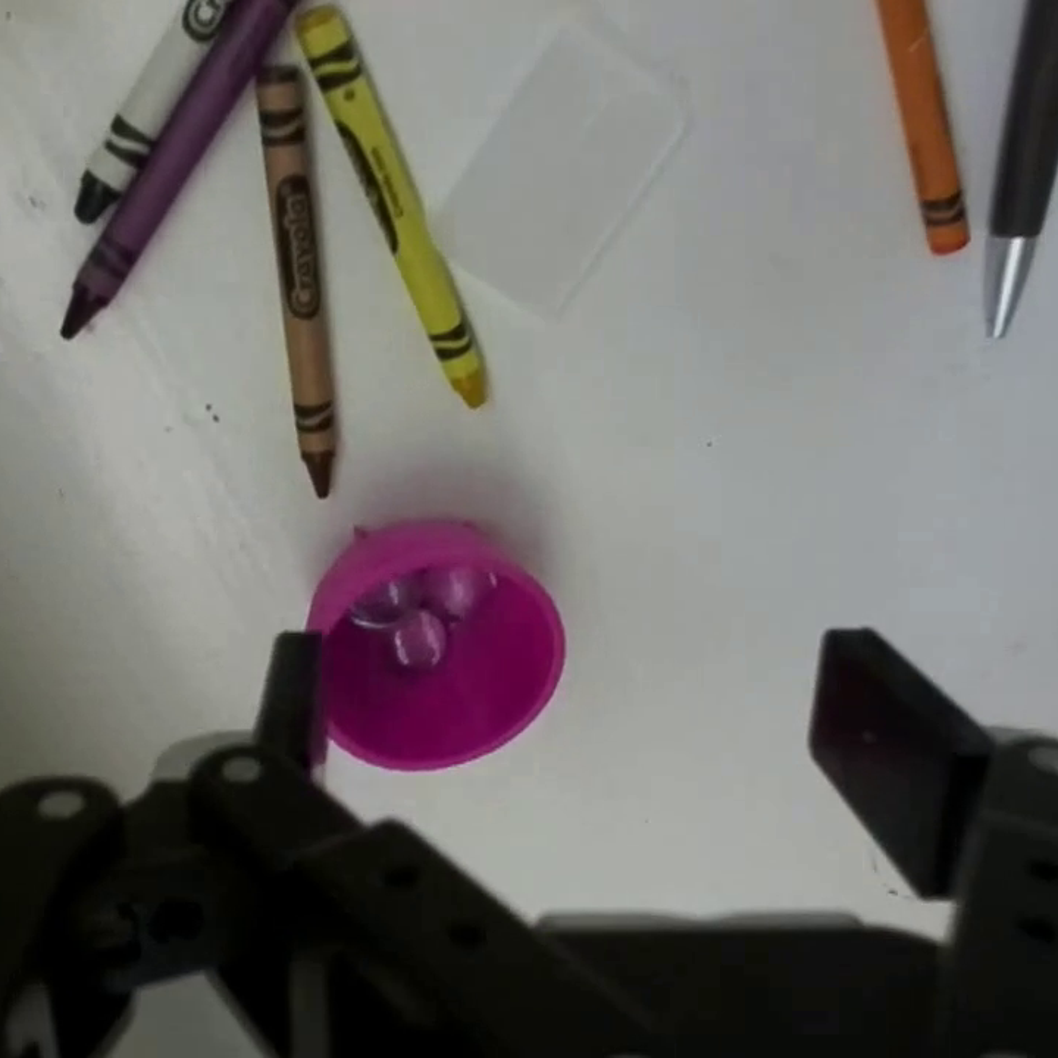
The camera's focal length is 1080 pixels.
Would it be false to say the pen near 1033,134 is to the left of the translucent rectangle near 565,169 from the camera's view?
Answer: Yes.
Moving a pointer rightward across the image, is the pen near 1033,134 reached after the translucent rectangle near 565,169?
Answer: Yes.
